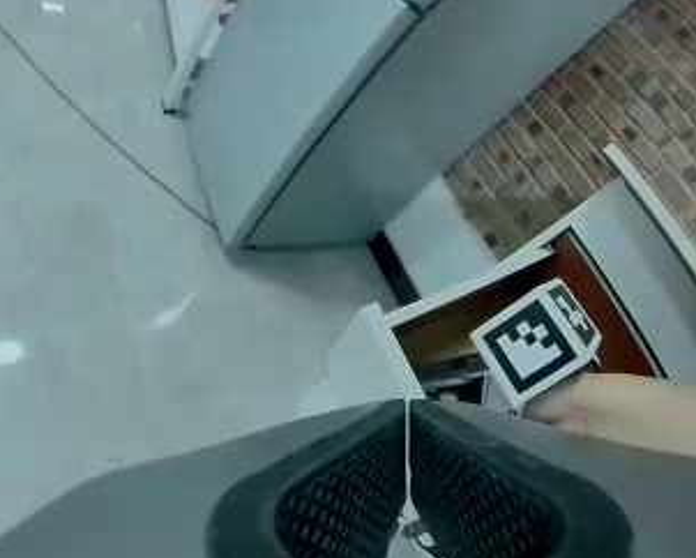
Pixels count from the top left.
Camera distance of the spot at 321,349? 93.2 centimeters
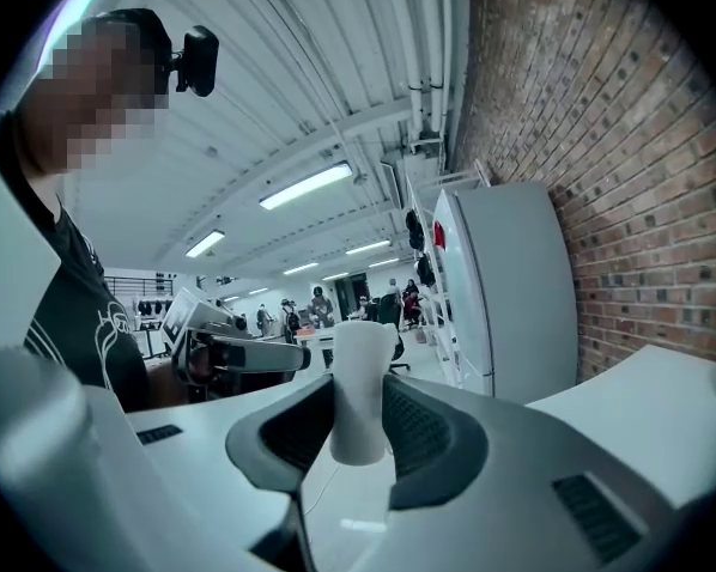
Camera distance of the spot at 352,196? 299.8 centimeters
